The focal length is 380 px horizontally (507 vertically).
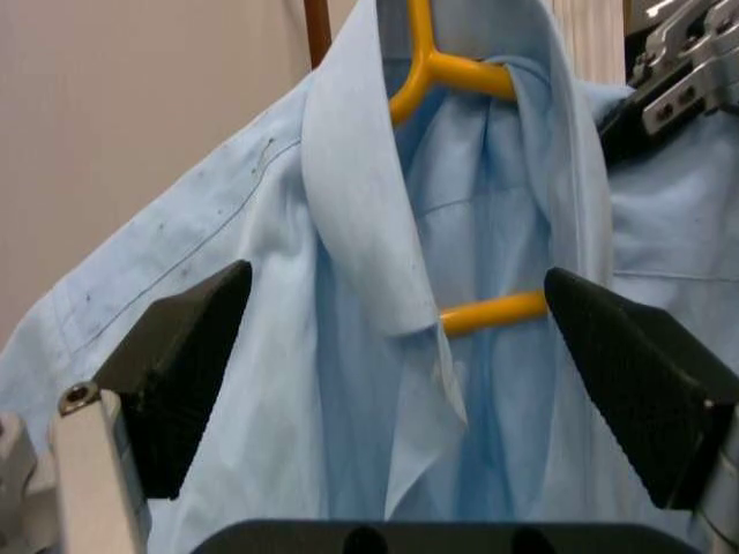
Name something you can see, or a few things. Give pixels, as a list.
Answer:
- open collar [539, 102]

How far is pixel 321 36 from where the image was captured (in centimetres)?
84.9
